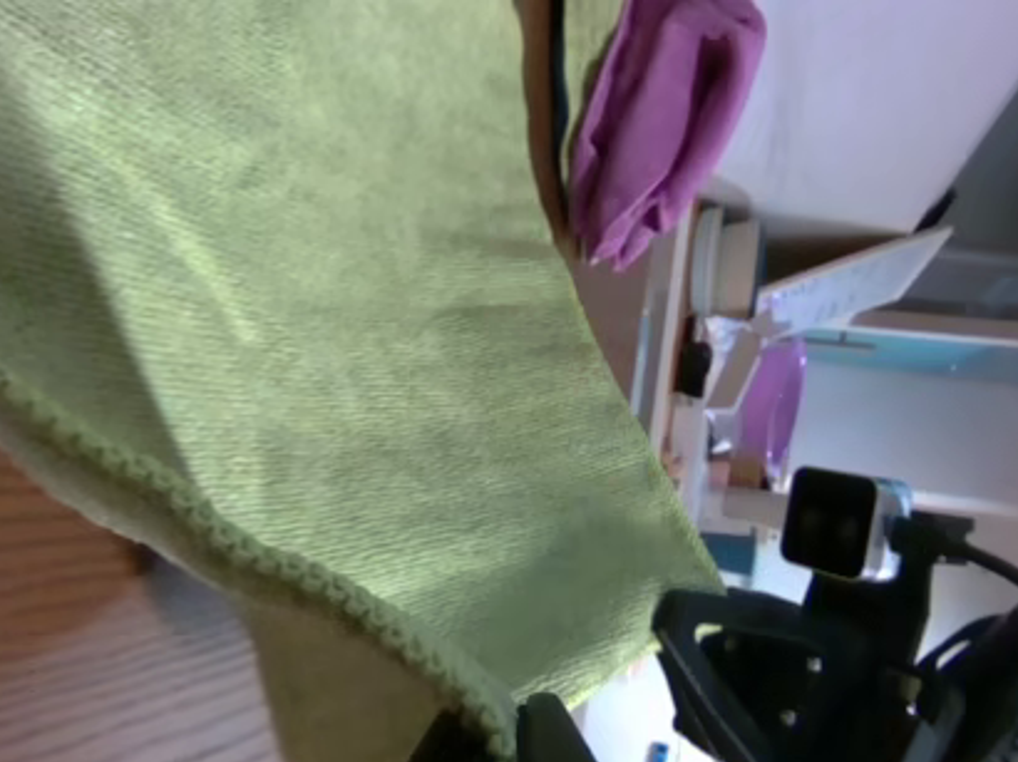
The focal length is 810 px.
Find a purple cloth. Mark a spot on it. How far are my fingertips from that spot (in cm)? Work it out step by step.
Where the fingertips would meet: at (486, 733), depth ≈ 9.5 cm
Purple cloth: at (679, 65), depth ≈ 42.5 cm
Ahead = object depth − fingertip depth = 42.5 − 9.5 = 33.0 cm
Right of the fingertips ≈ 9.8 cm
Down from the fingertips ≈ -23.6 cm
Total distance = √(ahead² + right² + down²) = √(33.0² + 9.8² + (-23.6)²) = 41.7 cm
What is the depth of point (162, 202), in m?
0.173
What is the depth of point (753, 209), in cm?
137.8
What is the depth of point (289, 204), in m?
0.217
